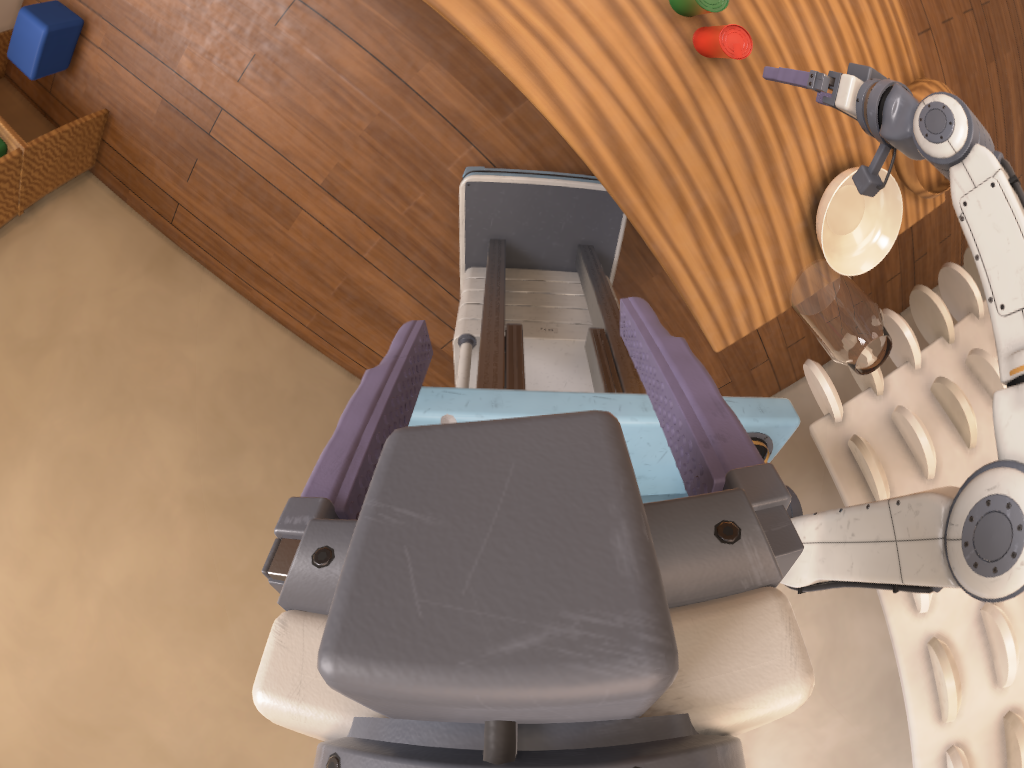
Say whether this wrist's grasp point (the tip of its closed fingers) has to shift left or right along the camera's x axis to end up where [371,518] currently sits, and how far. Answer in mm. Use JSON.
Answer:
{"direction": "left", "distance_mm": 20}

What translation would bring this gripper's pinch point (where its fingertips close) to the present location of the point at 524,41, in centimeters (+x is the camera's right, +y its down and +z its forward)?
(1.4, -50.4, 29.7)

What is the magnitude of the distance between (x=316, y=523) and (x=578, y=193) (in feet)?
4.257

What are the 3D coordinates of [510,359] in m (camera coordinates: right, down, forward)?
(-0.003, -0.052, 0.848)

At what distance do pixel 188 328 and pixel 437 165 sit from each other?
4.092ft

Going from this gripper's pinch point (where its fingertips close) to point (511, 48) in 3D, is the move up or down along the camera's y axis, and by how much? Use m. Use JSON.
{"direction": "up", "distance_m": 0.495}

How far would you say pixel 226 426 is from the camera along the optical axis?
131.5cm

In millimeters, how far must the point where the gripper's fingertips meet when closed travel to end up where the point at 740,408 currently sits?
404

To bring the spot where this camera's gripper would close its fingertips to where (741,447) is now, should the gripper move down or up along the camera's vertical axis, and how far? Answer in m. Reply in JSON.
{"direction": "down", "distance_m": 0.039}

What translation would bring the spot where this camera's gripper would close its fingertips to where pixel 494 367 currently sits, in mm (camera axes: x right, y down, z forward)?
(-41, -9, 660)

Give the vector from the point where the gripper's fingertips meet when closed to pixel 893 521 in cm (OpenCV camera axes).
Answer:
(29.3, 13.2, 3.3)

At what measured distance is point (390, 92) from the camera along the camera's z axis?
108.7cm

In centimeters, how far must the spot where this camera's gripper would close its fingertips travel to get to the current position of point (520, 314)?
101.1

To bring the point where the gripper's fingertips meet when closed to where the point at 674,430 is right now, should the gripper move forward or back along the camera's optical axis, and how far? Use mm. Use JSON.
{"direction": "back", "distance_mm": 64}

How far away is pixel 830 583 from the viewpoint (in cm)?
26.0

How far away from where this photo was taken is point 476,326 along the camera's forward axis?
3.635 ft

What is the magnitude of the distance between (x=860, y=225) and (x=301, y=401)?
2098mm

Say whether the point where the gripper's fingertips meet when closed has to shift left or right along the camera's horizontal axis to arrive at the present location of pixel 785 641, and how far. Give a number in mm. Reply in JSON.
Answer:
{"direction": "right", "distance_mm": 31}

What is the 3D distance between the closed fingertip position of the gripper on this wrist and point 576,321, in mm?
1016

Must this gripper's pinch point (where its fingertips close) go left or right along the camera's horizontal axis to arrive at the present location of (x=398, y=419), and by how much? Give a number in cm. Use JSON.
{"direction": "left", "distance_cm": 4.1}
